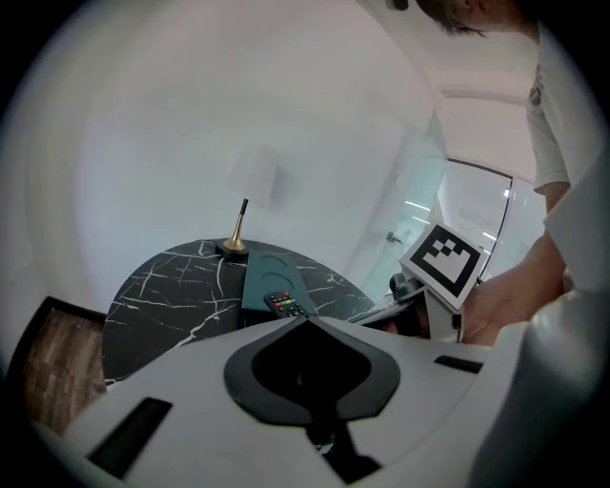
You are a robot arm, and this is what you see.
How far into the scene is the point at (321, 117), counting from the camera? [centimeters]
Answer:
That's 54.4 centimeters.
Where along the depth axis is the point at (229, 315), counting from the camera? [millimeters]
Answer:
263 millimeters.
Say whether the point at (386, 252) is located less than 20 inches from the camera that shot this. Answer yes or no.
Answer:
no
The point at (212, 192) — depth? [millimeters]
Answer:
About 488 millimeters.
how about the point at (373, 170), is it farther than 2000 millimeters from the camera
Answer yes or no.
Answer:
no
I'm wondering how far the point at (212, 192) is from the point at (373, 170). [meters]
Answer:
Approximately 0.915 meters.
